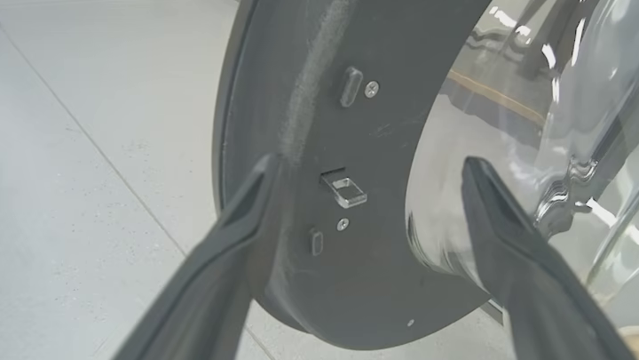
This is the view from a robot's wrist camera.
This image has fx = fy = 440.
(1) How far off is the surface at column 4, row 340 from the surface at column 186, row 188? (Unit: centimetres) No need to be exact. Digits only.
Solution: 36
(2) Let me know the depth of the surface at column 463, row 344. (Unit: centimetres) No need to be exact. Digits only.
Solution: 69
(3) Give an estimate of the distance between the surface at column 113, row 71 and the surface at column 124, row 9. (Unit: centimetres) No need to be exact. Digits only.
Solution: 54
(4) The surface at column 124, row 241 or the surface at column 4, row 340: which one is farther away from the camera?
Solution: surface at column 124, row 241
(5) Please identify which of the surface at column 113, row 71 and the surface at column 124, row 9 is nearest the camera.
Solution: surface at column 113, row 71
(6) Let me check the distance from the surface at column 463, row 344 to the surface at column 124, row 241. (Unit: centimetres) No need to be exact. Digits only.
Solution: 57
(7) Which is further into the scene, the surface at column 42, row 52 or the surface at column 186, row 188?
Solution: surface at column 42, row 52
